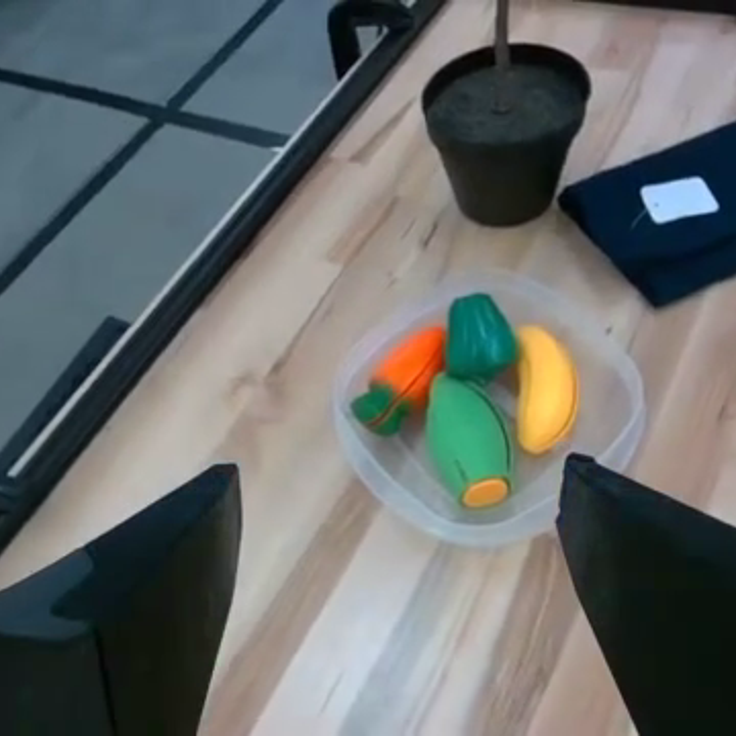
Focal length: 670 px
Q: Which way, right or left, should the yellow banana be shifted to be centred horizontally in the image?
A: Left.
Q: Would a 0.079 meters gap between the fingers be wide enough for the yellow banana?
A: Yes.
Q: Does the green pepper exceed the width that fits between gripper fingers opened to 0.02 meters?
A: Yes.
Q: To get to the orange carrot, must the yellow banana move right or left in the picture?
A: Left.
